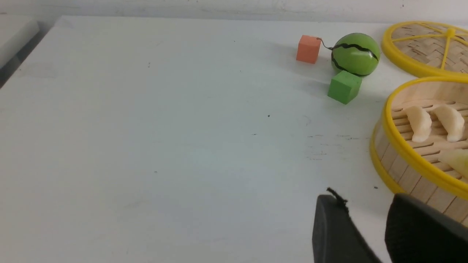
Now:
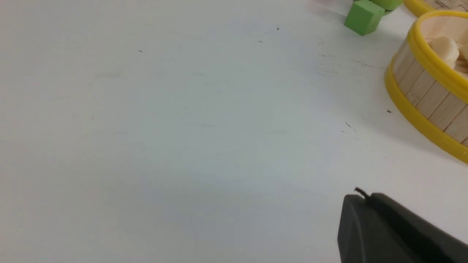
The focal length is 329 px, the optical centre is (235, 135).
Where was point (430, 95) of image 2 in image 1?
[407, 176]
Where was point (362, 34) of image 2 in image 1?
[344, 103]
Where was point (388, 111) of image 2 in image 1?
[375, 187]
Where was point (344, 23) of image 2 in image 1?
[328, 94]
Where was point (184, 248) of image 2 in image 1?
out of view
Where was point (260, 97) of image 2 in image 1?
[261, 197]
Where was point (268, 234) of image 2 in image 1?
out of view
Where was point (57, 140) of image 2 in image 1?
out of view
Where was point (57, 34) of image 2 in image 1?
[86, 171]
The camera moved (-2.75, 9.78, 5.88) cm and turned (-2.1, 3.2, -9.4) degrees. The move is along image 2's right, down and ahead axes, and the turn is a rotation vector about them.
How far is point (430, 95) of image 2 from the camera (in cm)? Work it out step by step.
Same point in image 1: (407, 176)
Lens distortion: small
With the camera's turn undone = (407, 176) rotated by (2.1, -3.2, 9.4) degrees = (376, 188)
Shift in y = 188 - 95 = 93 px
Pixels from centre = 188 - 135 = 53 px
Depth = (focal length × move down - pixels from centre × move ahead) / shift = (329 × 9.78 - 53 × 5.88) / 93 = (3217.62 - 311.64) / 93 = 2905.98 / 93 = 31.2 cm
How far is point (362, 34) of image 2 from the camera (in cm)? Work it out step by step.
Same point in image 1: (344, 103)
Lens distortion: small
With the camera's turn undone = (344, 103) rotated by (2.1, -3.2, 9.4) degrees = (329, 108)
Shift in y = 108 - 34 = 74 px
Pixels from centre = 108 - 135 = -27 px
Depth = (focal length × move down - pixels from centre × move ahead) / shift = (329 × 9.78 - (-27) × 5.88) / 74 = (3217.62 - (-158.76)) / 74 = 3376.38 / 74 = 45.6 cm
